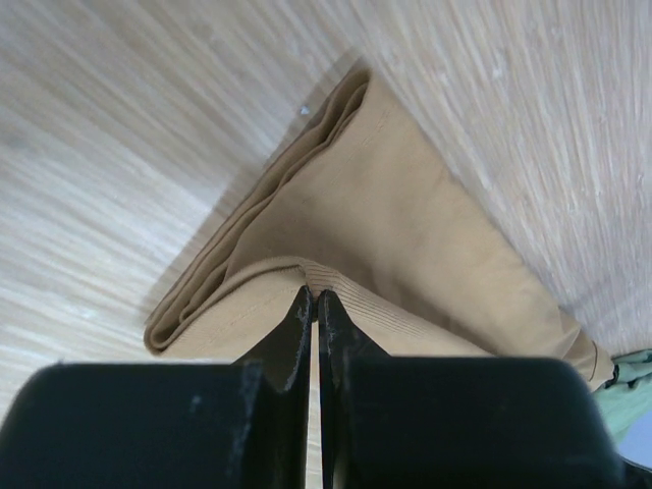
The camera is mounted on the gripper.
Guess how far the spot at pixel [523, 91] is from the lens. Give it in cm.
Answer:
The camera is 20 cm from the spot at pixel [523, 91].
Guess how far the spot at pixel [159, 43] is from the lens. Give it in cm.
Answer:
The camera is 13 cm from the spot at pixel [159, 43].
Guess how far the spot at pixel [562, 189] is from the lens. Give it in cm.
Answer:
The camera is 26 cm from the spot at pixel [562, 189].
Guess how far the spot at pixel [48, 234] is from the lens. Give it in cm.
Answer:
The camera is 15 cm from the spot at pixel [48, 234].
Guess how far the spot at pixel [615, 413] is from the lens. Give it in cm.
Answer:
The camera is 53 cm from the spot at pixel [615, 413].
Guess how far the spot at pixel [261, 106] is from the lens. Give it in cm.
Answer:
The camera is 15 cm from the spot at pixel [261, 106].
